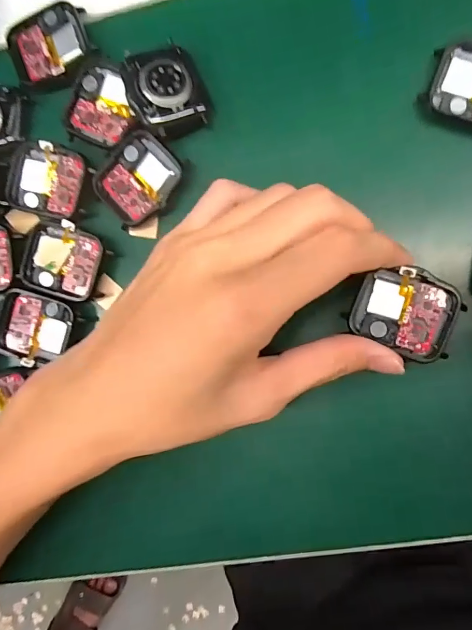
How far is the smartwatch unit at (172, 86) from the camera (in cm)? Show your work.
Edges: (147, 51), (186, 134)
Actual size ~ 4.6 cm
Size in the image = sqrt((186 - 147)**2 + (134 - 51)**2) = 92 px
Focal length ~ 410 px
Distance = focal length * actual size / size in the image = 410 * 4.6 / 92 = 20.5 cm
